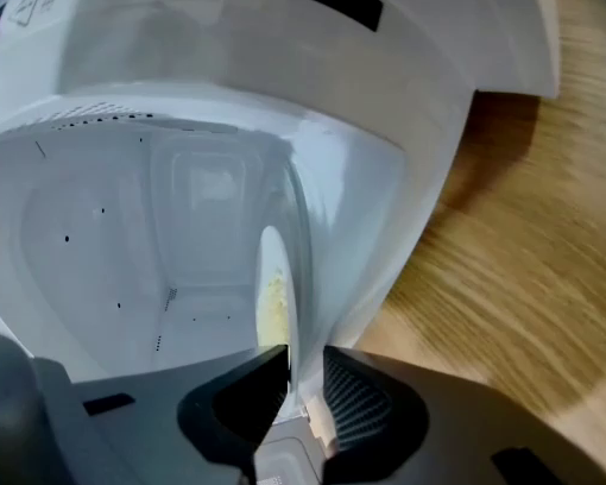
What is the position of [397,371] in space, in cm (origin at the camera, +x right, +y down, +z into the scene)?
(4.1, 5.4, 5.9)

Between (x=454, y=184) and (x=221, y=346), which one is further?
(x=221, y=346)

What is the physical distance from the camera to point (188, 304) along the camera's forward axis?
294 mm

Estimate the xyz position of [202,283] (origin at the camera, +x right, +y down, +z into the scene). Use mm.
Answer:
(-205, 80, 332)

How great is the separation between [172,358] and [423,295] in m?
0.317

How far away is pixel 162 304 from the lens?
269 mm

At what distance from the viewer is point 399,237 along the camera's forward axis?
0.243 ft

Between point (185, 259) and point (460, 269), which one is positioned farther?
point (185, 259)

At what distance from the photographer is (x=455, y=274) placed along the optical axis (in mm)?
72

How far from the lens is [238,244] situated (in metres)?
0.314

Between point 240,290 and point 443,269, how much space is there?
34.8 centimetres

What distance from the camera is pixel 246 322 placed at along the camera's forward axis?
0.291 meters

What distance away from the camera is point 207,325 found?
0.890ft

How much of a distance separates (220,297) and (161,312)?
114 mm

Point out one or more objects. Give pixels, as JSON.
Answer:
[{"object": "round white plate", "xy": [273, 279]}]

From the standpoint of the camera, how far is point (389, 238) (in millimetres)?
74

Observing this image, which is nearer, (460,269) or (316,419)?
(460,269)
